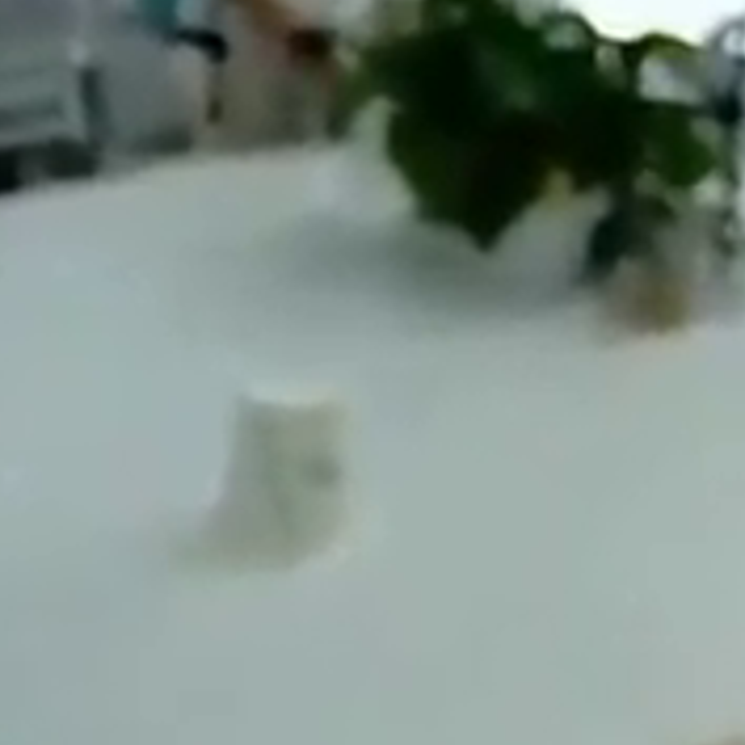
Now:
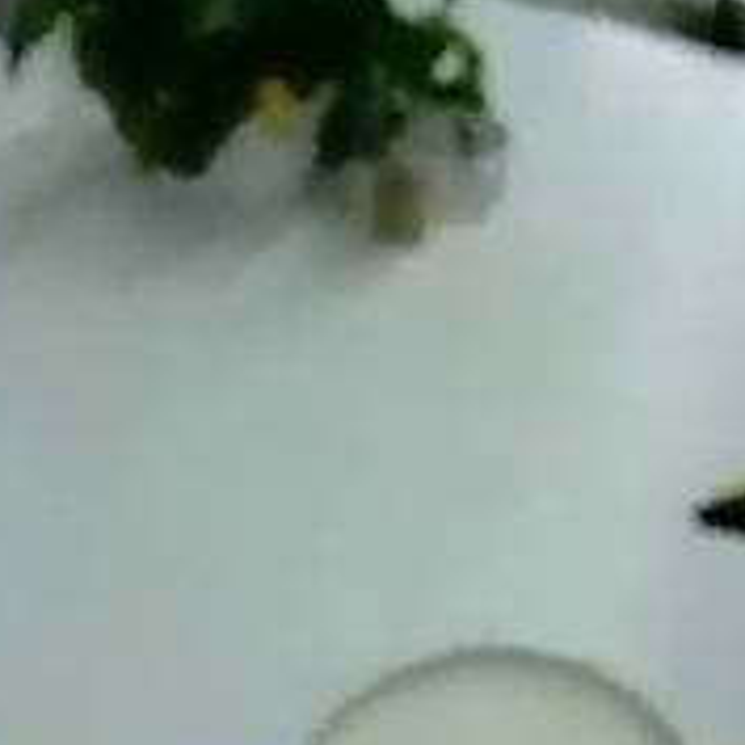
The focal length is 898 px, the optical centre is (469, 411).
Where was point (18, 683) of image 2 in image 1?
[287, 572]
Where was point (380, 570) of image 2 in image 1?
[627, 543]
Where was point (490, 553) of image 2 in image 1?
[725, 547]
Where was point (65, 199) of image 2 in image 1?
[346, 268]
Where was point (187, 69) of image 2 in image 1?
[484, 146]
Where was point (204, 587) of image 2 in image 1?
[468, 532]
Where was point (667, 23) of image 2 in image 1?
out of view
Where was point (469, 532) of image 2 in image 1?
[708, 530]
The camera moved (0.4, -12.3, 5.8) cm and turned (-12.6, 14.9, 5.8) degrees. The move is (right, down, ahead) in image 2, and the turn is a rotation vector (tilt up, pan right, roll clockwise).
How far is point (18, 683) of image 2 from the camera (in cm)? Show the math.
Match in image 1: (287, 572)
Lens distortion: too large to triangulate
Estimated depth ~ 35.9 cm
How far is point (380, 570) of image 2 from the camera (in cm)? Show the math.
Match in image 1: (627, 543)
Lens distortion: small
Without the rotation = (627, 543) rotated by (12.6, -14.9, -5.8) degrees = (393, 339)
Disparity in y = 339 - 570 = -231 px
Pixels from centre = 339 - 411 = -72 px
Depth = (focal length * move down - pixels from centre * move ahead) / disparity = (898 * (-12.3) - (-72) * 5.8) / (-231) = (-11045.4 - (-417.6)) / (-231) = -10627.8 / (-231) = 46.0 cm
